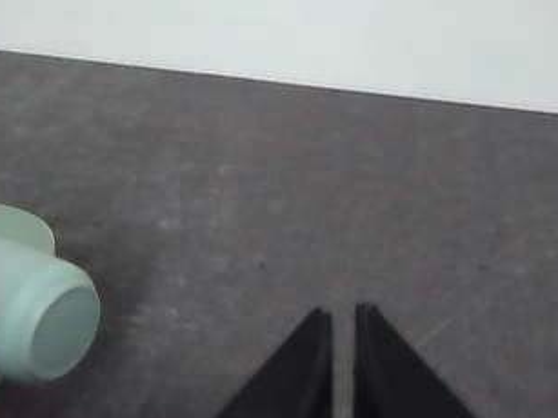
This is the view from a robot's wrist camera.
Measured in 3D, the distance from the point at (142, 237) to the point at (449, 222) is 19.1cm.
Measured in 3D, the distance from the point at (82, 171) to the point at (202, 15) is 23.7cm.
Measured in 3D, the distance from the point at (64, 62) to the point at (426, 71) is 32.8cm.
The range from the camera to the point at (202, 15) is 72.7cm.
The depth of the point at (142, 237) is 48.1cm.
The point at (82, 171) appears at a camera distance of 55.2cm.
